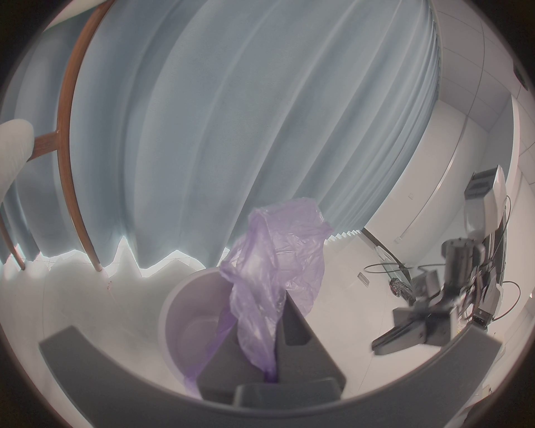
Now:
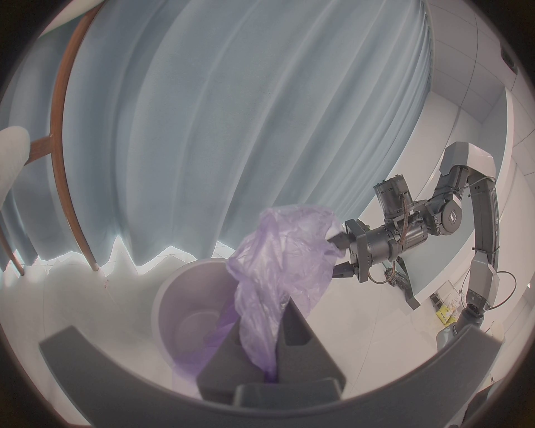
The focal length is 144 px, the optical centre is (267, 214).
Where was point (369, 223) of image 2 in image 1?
[374, 231]
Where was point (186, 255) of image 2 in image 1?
[191, 260]
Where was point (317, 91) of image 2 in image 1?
[332, 99]
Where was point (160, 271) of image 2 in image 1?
[165, 275]
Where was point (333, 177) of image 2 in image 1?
[343, 185]
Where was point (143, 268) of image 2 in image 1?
[147, 271]
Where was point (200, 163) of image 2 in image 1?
[212, 168]
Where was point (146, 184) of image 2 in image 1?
[156, 187]
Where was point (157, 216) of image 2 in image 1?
[165, 220]
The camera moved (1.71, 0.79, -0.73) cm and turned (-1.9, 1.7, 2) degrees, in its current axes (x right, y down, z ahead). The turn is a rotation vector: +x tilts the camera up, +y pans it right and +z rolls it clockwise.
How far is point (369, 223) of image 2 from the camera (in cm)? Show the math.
In image 1: (374, 231)
Lens distortion: too large to triangulate
Depth by eye ≈ 197.4 cm
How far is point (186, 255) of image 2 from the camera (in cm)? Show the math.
In image 1: (191, 260)
Lens distortion: too large to triangulate
Depth by eye ≈ 43.1 cm
